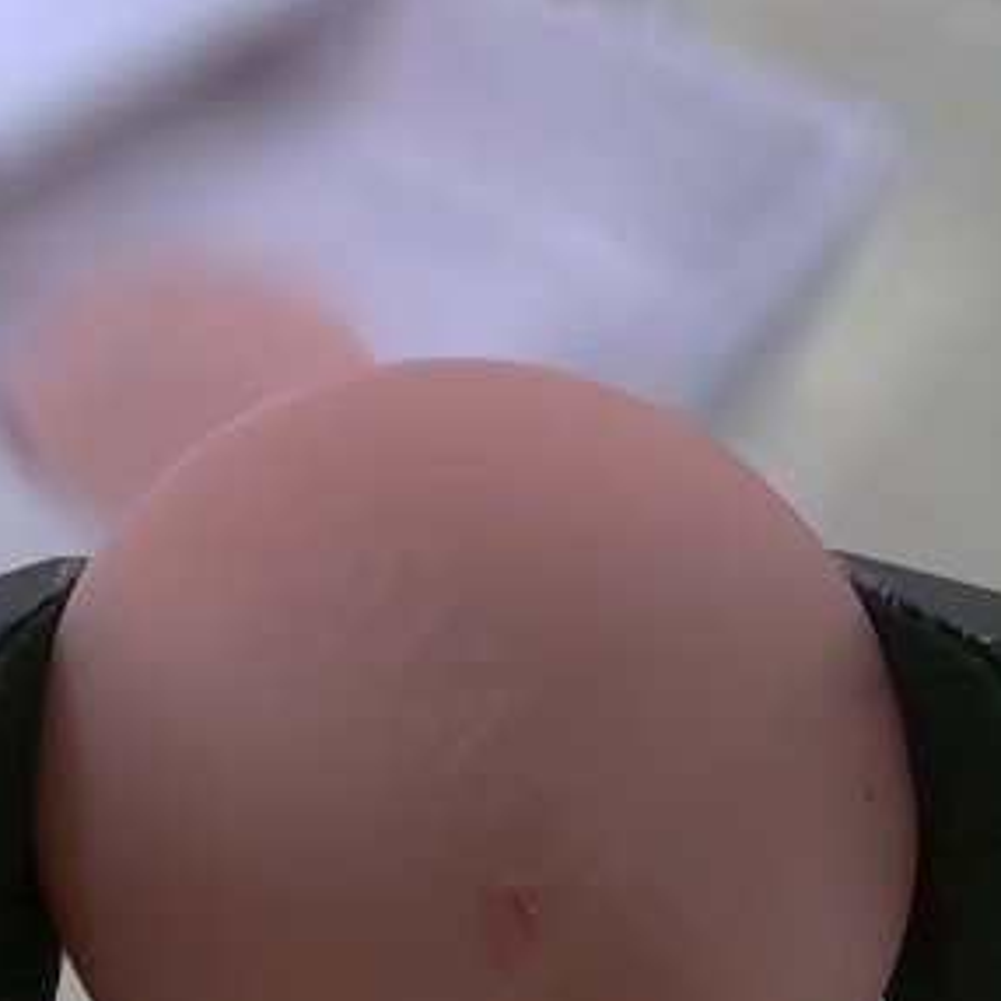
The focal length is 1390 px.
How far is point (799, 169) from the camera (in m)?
0.214
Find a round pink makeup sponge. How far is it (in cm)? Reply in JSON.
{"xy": [477, 824], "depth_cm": 7.5}
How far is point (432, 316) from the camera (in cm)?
22.5
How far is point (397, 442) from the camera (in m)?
0.085
